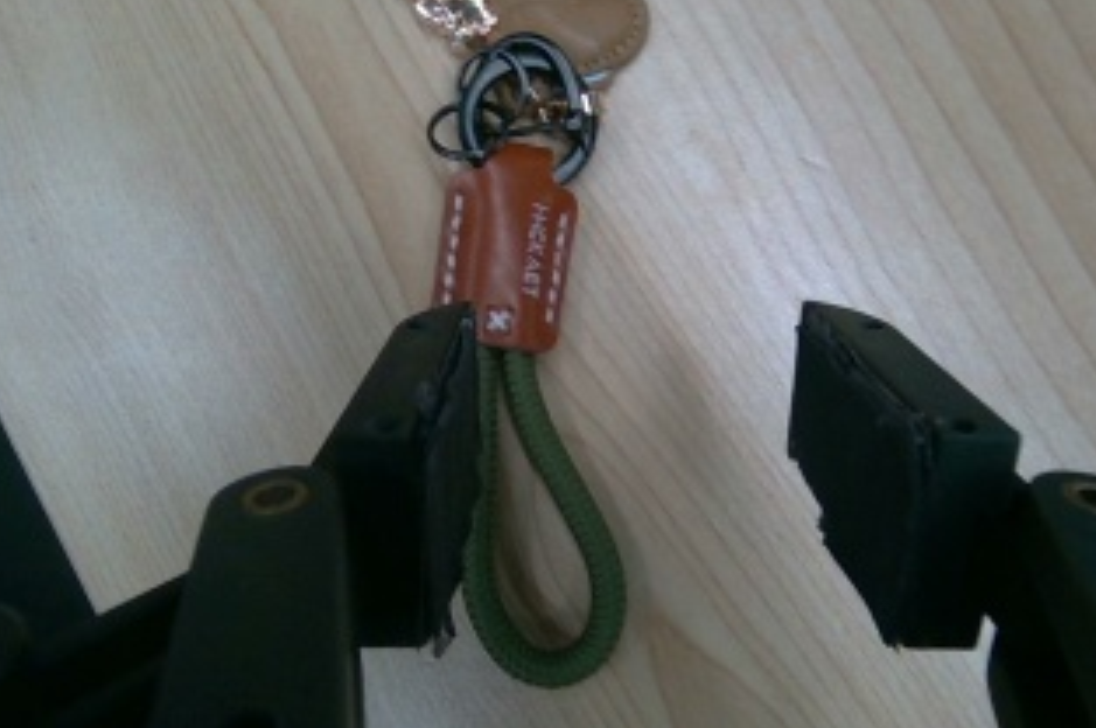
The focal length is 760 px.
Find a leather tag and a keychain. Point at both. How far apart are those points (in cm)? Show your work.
Leather tag: pixel (509, 222), depth ≈ 14.4 cm
Keychain: pixel (551, 29), depth ≈ 15.3 cm
Gap in the image plane ≈ 4.1 cm
Depth gap = 15.3 − 14.4 = 0.9 cm
Distance = √(gap in the image plane² + depth gap²) = √(4.1² + 0.9²) = 4.2 cm
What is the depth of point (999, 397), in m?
0.151
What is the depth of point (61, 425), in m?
0.159
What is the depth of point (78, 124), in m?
0.161
